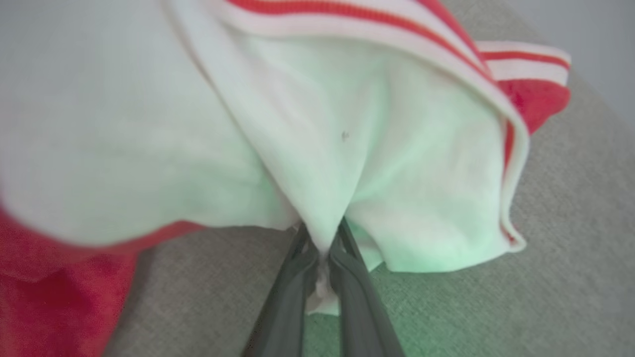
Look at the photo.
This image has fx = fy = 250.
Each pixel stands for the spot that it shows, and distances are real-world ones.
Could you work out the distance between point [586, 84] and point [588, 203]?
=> 3.2 in
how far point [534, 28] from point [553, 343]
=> 7.1 in
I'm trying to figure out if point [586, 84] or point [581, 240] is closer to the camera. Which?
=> point [581, 240]
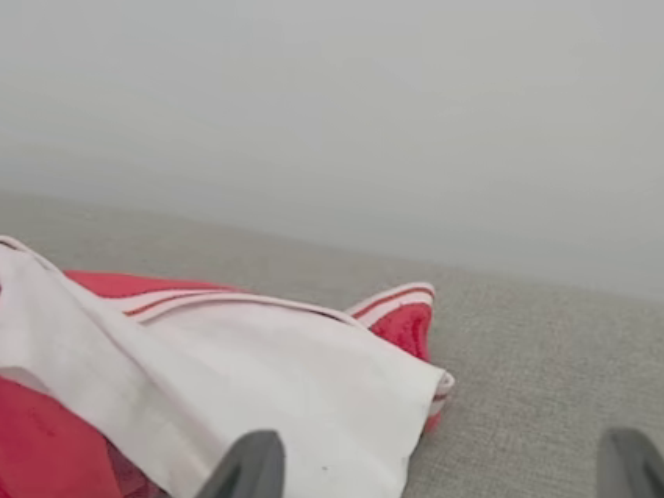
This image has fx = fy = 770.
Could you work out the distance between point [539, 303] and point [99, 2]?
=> 15.2 in
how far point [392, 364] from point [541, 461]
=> 2.6 in
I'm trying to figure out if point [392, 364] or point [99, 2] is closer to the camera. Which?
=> point [392, 364]
